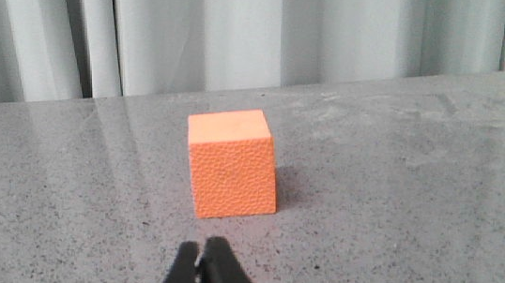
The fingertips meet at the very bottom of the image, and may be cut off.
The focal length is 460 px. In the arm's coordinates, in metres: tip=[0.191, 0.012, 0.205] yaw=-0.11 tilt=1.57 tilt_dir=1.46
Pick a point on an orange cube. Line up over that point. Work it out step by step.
Orange cube: at (230, 144)
Where the gripper would land: below the image
Gap right in the image ≈ 0.012 m
Gap up in the image ≈ 0.196 m
Image right, in the arm's axes = (cos(yaw), sin(yaw)) = (cos(-0.11), sin(-0.11)) = (0.994, -0.110)
Image up, in the arm's axes = (-sin(yaw), cos(yaw)) = (0.110, 0.994)
Move = gap right × image right + gap up × image up = 0.012 × (0.994, -0.110) + 0.196 × (0.110, 0.994) = (0.033, 0.194) m
Target = tip + move = (0.191, 0.012) + (0.033, 0.194) = (0.224, 0.206) m
Distance to move = √(0.033² + 0.194²) = 0.197 m
Already lined up (within 0.02 m)? 0.197 ≥ 0.02, so no
